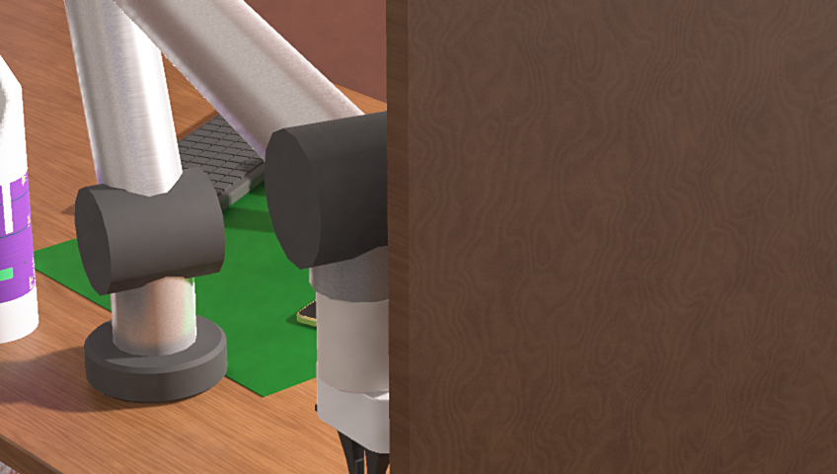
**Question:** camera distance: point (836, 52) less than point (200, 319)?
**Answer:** Yep

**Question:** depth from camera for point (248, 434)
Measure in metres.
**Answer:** 1.95 meters

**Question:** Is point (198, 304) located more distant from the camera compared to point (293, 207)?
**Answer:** Yep

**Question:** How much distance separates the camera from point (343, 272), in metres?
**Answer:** 1.54 meters

